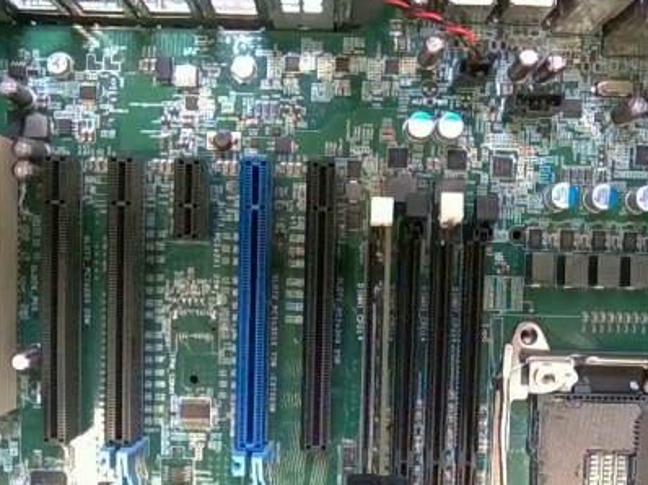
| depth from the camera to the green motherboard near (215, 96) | 0.209 metres |
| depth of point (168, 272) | 0.206 metres |
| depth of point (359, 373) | 0.204 metres |
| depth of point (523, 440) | 0.202 metres |
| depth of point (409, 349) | 0.202 metres |
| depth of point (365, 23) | 0.210 metres |
